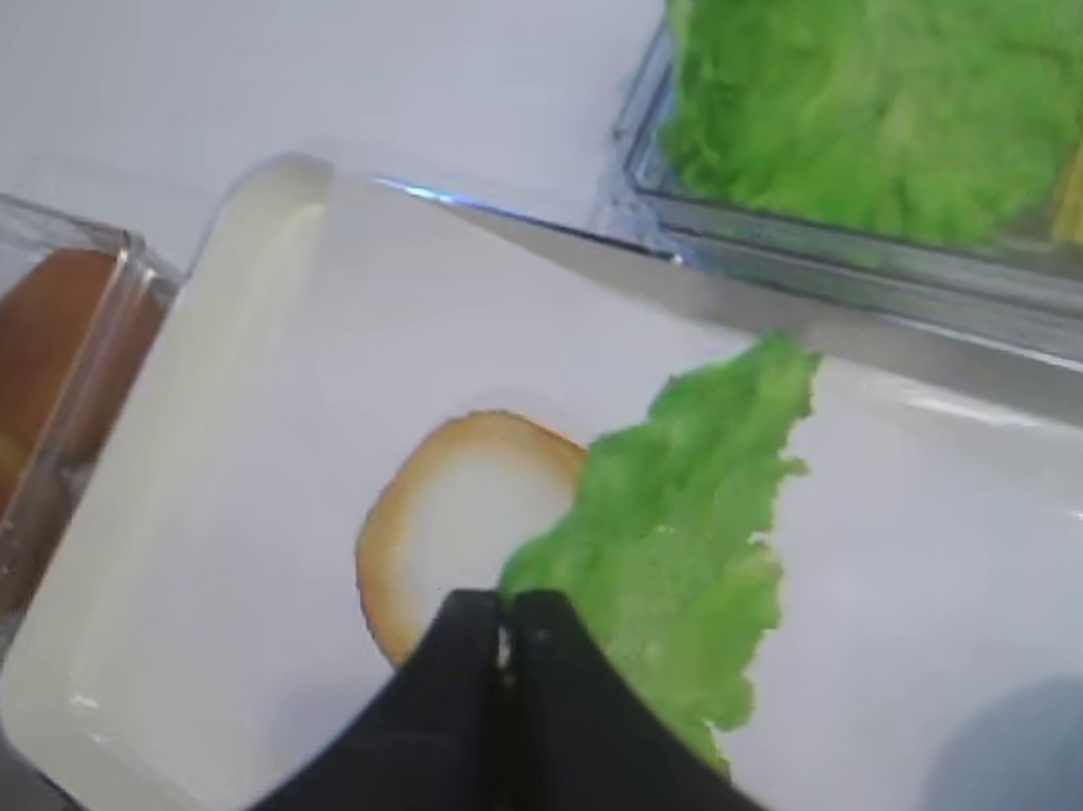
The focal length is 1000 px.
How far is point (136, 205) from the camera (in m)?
0.47
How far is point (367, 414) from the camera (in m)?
0.38
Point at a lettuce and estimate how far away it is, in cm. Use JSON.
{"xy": [922, 121], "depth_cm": 28.0}
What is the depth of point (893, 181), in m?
0.28
